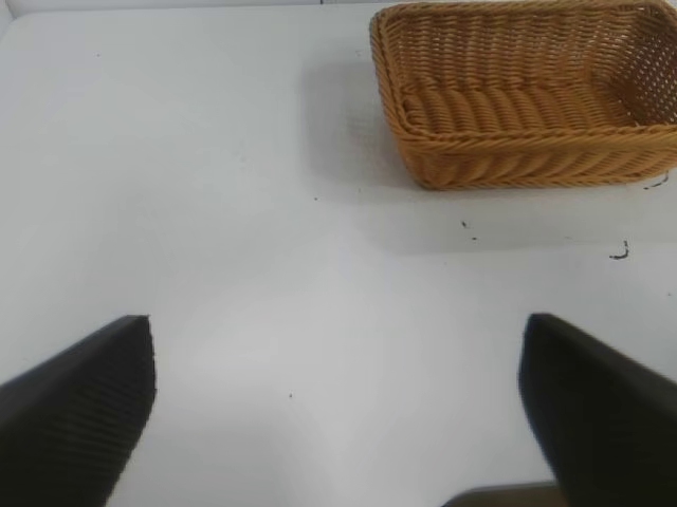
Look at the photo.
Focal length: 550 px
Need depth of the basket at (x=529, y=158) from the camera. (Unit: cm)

about 43.7 cm

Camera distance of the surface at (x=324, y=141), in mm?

about 536 mm

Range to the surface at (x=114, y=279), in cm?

about 42.9 cm

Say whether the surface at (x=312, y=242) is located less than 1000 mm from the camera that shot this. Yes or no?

yes

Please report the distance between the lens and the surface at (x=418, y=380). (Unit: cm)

about 38.0 cm

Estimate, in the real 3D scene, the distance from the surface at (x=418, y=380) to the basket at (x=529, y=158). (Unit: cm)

about 19.7 cm

